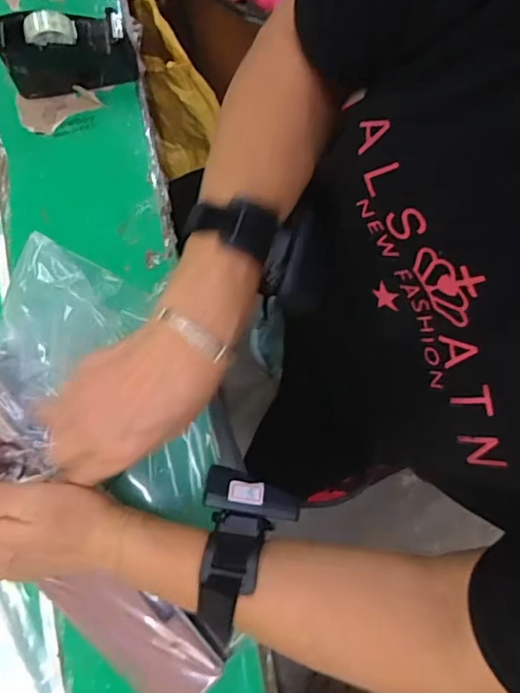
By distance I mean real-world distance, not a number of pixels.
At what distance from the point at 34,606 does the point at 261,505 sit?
0.21 m

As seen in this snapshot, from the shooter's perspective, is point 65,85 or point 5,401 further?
point 65,85

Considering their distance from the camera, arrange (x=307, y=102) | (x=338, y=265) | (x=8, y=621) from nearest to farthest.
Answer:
1. (x=307, y=102)
2. (x=338, y=265)
3. (x=8, y=621)

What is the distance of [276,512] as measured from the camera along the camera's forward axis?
0.39m

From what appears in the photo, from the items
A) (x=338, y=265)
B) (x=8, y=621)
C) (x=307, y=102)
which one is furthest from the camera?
(x=8, y=621)

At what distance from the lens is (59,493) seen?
36.4 centimetres

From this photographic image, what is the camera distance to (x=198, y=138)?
0.82 meters

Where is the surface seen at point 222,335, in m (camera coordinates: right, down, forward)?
(-0.023, -0.010, 0.327)

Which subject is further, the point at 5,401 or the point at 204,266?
the point at 5,401

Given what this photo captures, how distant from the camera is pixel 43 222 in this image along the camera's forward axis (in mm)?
479

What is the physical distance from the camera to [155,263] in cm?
47.6

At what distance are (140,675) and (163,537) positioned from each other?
114 mm

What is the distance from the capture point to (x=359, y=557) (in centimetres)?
36.8

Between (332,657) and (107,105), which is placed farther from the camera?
(107,105)

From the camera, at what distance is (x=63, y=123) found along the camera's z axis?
490 mm

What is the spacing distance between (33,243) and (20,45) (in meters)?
0.19

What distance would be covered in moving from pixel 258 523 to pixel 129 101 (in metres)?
0.39

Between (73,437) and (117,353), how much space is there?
61mm

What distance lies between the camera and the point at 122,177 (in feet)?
1.60

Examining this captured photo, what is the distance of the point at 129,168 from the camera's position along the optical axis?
486 mm

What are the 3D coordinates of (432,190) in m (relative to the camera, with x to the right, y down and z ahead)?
(0.120, -0.110, 0.352)

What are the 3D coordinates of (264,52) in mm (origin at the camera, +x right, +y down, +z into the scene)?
(3, -184, 308)
